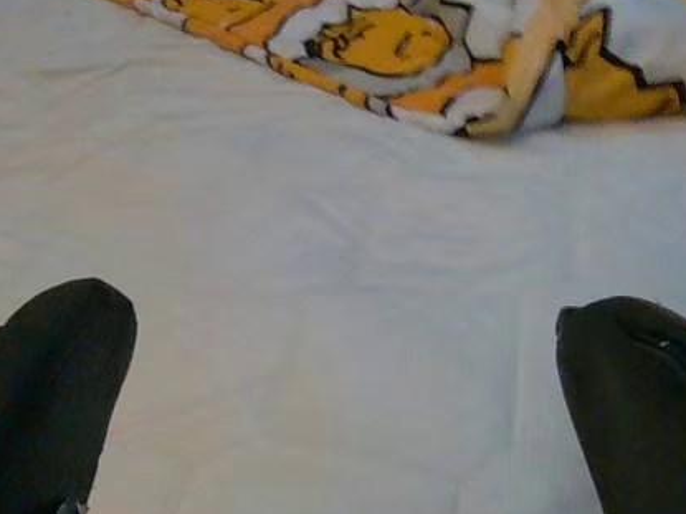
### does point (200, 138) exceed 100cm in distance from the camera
no

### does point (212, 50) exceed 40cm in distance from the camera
yes

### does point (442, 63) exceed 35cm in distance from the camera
yes

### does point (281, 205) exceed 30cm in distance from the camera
yes

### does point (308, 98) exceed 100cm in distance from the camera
no

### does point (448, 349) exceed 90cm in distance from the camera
no

